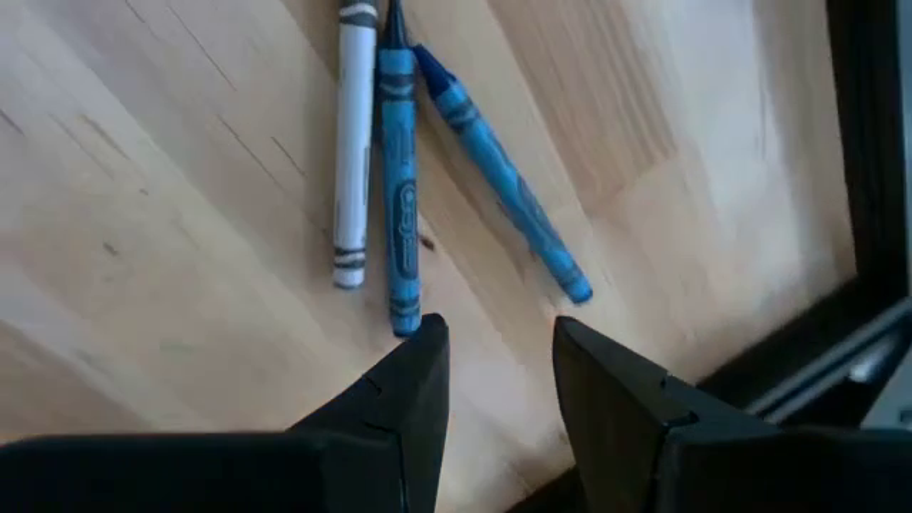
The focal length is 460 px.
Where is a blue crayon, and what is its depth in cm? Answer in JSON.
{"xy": [451, 99], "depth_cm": 11.9}
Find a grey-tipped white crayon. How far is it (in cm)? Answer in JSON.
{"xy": [352, 76], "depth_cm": 10.9}
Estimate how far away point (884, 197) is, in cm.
16.6
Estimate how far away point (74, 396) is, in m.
0.126
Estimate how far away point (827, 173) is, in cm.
17.1
